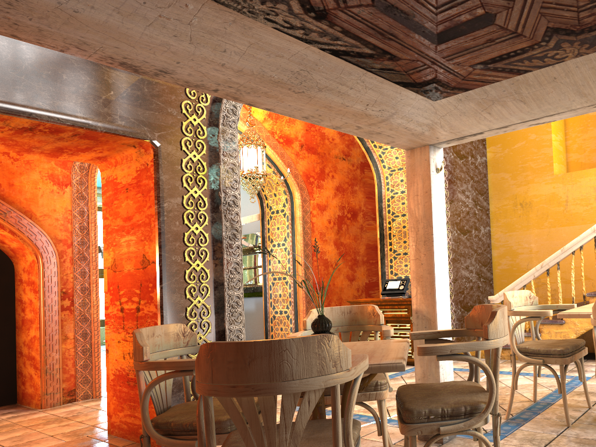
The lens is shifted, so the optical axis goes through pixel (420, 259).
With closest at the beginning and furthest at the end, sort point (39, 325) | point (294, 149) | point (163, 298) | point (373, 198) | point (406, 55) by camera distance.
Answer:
point (406, 55) < point (163, 298) < point (39, 325) < point (294, 149) < point (373, 198)

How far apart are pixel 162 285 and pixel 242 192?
7.87 m

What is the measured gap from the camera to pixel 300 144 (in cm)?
999

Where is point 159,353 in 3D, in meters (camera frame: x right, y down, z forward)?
(-1.63, 0.60, 3.14)

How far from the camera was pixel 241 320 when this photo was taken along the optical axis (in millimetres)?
4895

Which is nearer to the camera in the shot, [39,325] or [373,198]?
[39,325]

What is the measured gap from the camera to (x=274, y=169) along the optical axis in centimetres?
967

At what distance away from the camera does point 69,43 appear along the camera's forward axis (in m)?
2.11

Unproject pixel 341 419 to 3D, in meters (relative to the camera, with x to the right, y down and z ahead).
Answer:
(-0.37, 0.82, 2.53)

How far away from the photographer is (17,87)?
11.8ft

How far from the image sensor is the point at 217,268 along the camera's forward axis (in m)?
4.83

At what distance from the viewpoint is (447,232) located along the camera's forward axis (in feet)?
27.3

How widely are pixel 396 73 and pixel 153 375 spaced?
2319 millimetres

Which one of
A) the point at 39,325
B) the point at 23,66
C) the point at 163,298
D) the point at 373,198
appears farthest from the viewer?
the point at 373,198

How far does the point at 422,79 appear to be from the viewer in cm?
298

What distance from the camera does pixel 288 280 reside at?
994cm

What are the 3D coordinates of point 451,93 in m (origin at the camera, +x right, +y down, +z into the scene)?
(0.21, -1.08, 3.24)

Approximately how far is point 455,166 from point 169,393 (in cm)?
644

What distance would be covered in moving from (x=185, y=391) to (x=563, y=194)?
23.5 feet

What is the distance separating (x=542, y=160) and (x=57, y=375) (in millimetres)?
8051

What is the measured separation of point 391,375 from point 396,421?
2.29 meters

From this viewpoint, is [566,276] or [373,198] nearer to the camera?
[566,276]
